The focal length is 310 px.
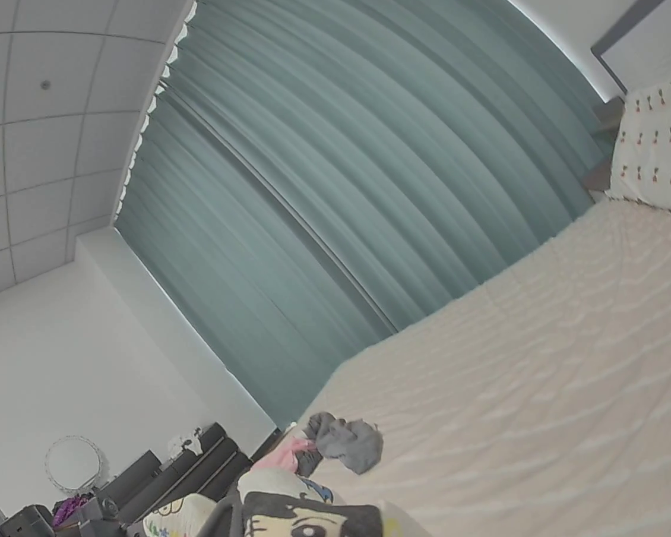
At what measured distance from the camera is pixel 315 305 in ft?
7.062

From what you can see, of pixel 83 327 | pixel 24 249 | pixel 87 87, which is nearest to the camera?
pixel 87 87

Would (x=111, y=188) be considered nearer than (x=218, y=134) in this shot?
No

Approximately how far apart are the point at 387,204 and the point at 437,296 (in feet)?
1.907

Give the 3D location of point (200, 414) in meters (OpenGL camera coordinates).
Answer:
(-1.207, -1.331, -2.420)

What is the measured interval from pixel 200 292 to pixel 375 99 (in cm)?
203.9

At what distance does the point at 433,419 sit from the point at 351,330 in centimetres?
137.4

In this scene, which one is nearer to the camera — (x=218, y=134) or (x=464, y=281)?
(x=464, y=281)

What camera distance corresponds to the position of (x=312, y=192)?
6.308 ft

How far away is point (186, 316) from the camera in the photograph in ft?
9.090

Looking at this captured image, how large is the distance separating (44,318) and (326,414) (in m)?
2.873

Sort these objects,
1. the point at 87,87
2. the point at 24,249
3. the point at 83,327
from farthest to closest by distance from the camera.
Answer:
the point at 83,327 → the point at 24,249 → the point at 87,87

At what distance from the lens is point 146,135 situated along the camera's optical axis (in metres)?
2.256

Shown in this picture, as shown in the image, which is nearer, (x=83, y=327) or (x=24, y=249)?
(x=24, y=249)

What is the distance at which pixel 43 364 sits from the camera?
1794mm

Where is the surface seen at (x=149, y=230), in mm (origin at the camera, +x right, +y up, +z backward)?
(-1721, 435, -2603)

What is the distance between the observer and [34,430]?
1.430 metres

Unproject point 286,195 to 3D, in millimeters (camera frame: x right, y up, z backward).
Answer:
(-298, 474, -1986)

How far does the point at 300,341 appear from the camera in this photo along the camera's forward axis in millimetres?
2300

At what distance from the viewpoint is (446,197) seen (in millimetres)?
1649

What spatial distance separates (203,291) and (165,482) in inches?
65.52

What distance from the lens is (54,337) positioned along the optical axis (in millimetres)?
1998

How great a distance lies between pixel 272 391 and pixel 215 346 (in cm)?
71.1
